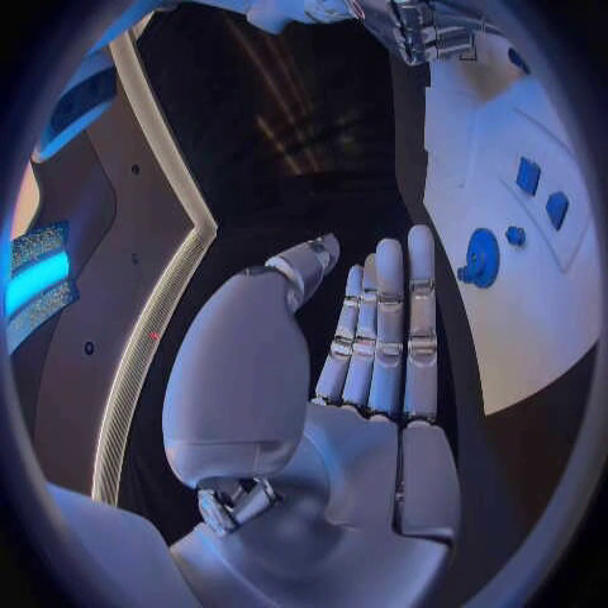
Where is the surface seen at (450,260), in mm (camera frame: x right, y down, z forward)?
(260, -62, 241)

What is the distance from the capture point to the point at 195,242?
139.5 centimetres

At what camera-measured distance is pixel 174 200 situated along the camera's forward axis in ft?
3.740

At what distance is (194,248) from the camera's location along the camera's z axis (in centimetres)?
139.8

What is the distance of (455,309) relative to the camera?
23.4 centimetres

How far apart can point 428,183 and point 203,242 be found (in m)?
1.753

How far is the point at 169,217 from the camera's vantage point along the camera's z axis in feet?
3.724

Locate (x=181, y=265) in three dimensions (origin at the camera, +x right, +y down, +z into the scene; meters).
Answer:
(-1.138, -0.279, 1.319)

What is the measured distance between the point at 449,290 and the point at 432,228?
0.414 ft

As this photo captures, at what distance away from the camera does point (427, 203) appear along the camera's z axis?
12.27 inches

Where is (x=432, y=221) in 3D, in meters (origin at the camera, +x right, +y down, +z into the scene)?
(0.277, -0.145, 0.300)

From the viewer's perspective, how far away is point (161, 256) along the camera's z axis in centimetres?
114.7

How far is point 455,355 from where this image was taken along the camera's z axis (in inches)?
9.08

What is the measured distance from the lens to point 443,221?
0.246 meters
